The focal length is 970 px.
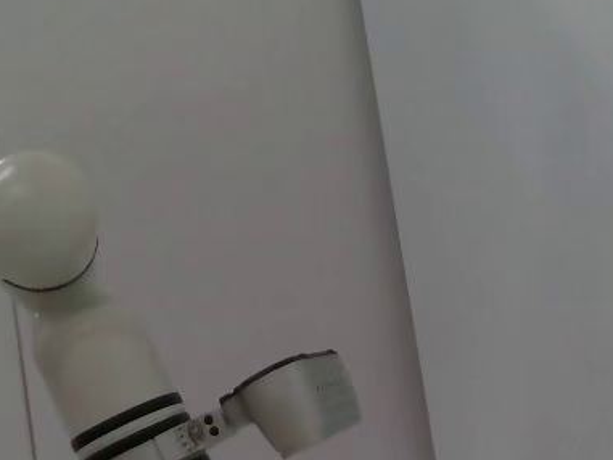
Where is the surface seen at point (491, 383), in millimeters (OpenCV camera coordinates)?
(150, 124, 776)

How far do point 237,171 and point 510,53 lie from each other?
299 millimetres

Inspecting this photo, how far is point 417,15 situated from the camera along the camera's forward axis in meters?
0.793

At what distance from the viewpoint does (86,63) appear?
845 millimetres

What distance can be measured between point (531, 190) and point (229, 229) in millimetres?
303

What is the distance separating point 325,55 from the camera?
3.005 feet

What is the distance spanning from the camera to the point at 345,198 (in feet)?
3.016

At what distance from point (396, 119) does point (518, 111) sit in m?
0.190

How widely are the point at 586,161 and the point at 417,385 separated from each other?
377 millimetres

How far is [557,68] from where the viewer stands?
63.3cm

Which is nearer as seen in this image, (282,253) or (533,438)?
(533,438)

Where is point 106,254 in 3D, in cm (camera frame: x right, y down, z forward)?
(-16.8, 2.2, 83.7)

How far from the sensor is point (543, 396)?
71.1 cm

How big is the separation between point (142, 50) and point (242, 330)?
10.19 inches

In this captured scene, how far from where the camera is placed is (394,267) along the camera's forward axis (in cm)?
93.3

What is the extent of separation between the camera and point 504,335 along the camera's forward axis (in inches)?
29.39

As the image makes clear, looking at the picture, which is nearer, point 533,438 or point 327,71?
point 533,438

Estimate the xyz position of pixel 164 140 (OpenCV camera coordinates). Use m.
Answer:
(-0.123, -0.077, 0.865)

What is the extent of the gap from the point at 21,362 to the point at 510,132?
426 millimetres

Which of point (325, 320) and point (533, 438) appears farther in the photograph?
point (325, 320)

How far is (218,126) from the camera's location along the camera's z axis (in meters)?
0.883
